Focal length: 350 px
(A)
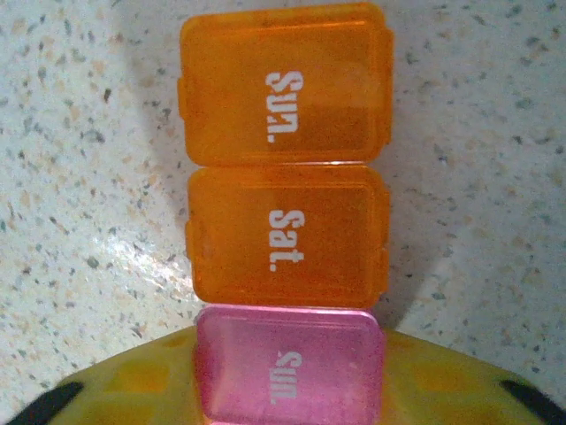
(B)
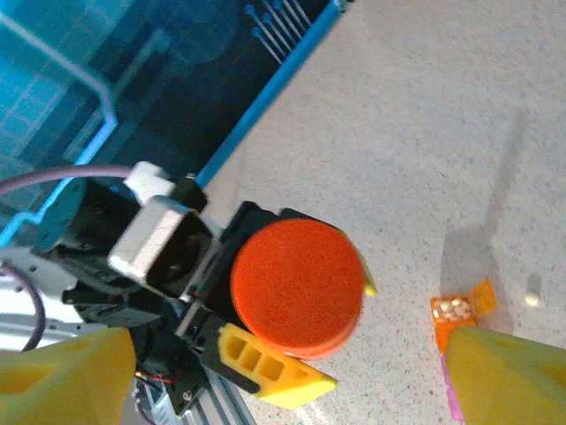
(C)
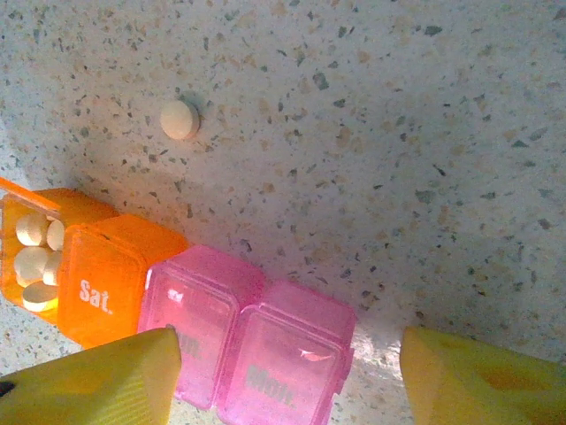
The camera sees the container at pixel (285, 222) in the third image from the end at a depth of 6.8 cm.
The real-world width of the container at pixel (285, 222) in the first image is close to 2.8 cm.
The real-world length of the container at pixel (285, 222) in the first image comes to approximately 4.0 cm.
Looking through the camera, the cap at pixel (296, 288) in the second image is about 12.9 cm away.
